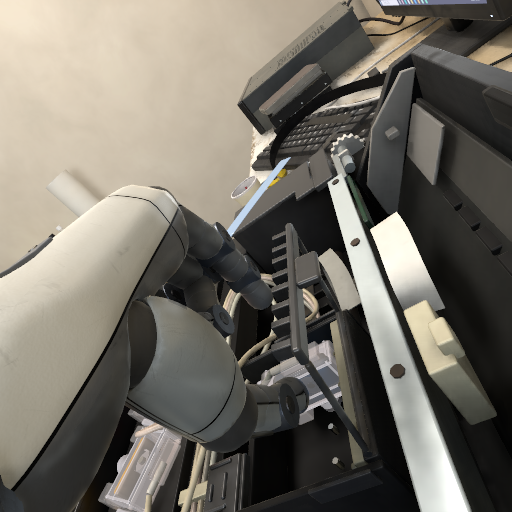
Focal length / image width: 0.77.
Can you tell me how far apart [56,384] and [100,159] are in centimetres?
178.5

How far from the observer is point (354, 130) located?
22.60 inches

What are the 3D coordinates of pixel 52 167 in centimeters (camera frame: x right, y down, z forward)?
(-87.1, -37.9, 170.9)

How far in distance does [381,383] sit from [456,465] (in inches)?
1.68

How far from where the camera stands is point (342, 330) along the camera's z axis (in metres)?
0.18

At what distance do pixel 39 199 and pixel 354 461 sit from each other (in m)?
1.96

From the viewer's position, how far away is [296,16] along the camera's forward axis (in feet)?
4.62

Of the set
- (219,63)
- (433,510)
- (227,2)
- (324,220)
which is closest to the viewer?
(433,510)

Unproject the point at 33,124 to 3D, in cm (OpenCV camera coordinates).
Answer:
(-90.0, -53.2, 161.5)

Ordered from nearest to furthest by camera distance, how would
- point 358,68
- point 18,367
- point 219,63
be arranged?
point 18,367
point 358,68
point 219,63

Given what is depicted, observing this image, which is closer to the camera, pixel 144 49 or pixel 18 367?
pixel 18 367

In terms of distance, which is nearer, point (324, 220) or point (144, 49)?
point (324, 220)

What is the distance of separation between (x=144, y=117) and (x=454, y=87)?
61.83 inches

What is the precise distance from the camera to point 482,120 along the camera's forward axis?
7.10 inches

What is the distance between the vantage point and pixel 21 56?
1.48 meters

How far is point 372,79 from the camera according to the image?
2.251ft

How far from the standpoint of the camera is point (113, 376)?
81 mm

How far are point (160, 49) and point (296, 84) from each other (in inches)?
35.09

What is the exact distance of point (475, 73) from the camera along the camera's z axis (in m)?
0.17

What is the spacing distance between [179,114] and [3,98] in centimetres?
68.7

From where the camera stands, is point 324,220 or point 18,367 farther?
point 324,220

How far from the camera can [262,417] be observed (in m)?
0.14

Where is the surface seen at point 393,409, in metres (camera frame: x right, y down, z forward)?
(0.047, 0.052, 0.135)
